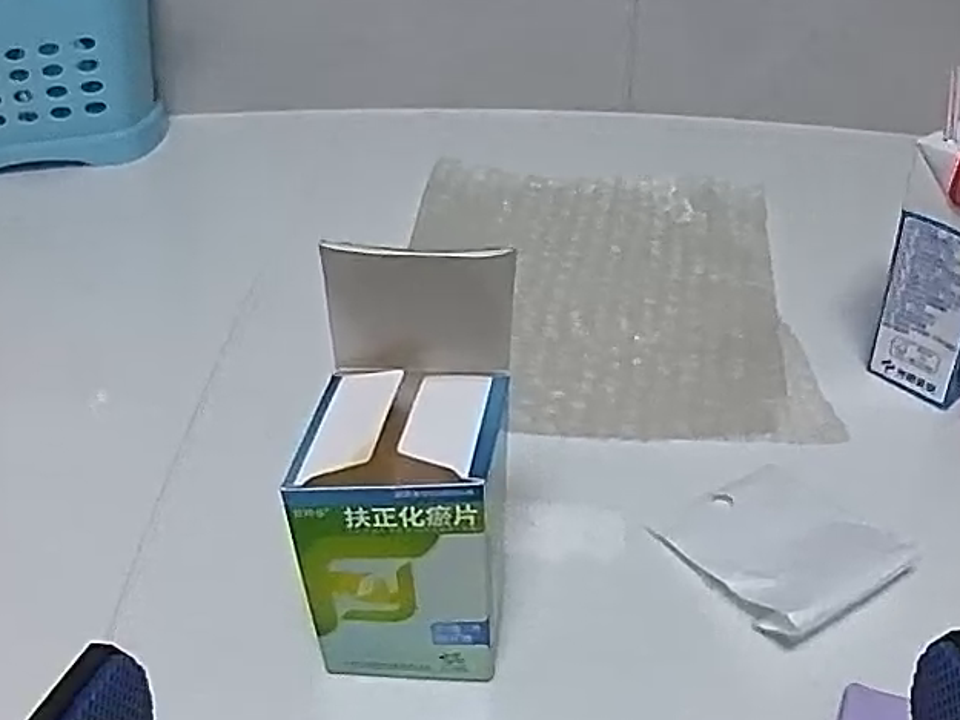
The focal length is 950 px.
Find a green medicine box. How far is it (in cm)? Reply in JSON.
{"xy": [397, 473], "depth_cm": 21.9}
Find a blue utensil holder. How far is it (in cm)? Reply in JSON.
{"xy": [39, 71], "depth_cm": 51.9}
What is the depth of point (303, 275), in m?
0.447
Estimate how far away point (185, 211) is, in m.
0.506
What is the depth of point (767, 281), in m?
0.448
